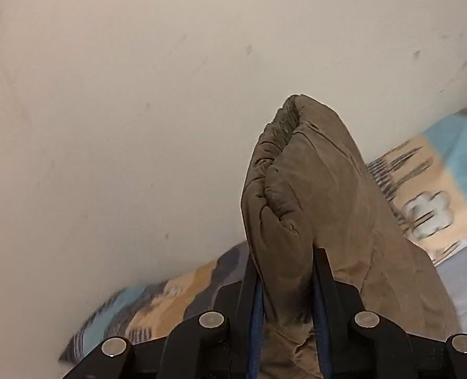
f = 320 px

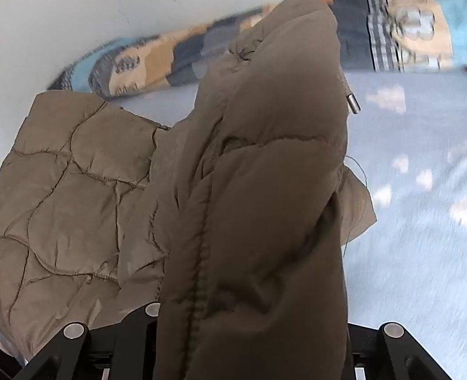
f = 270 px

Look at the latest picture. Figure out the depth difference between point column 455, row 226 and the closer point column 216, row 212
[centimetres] About 14.7 cm.
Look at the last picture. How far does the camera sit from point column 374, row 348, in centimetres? About 6.3 cm from the camera.
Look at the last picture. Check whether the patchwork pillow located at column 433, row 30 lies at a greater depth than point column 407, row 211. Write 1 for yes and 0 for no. 1
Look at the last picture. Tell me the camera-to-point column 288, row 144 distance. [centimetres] Looks like 8.4 cm.
